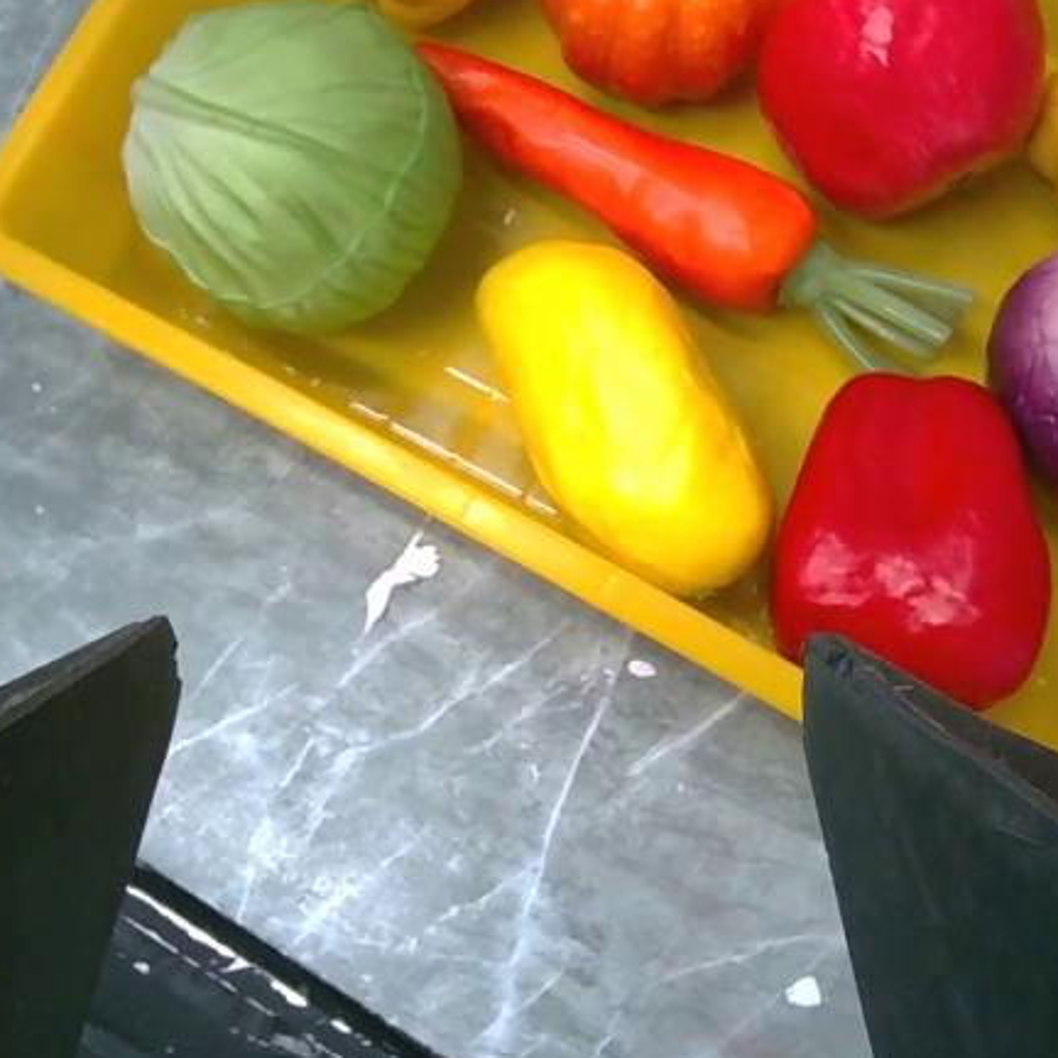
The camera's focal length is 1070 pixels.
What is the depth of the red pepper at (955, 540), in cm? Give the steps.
Actual size ≈ 6.5 cm
Edges: (793, 496), (1050, 566)
Apparent size = √((1050 − 793)² + (566 − 496)²) = 266 px
Distance = focal length × actual size ÷ apparent size = 1070 × 6.5 ÷ 266 = 26.1 cm
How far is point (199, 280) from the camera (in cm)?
31.7
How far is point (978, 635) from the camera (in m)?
0.258
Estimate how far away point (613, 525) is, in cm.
29.0
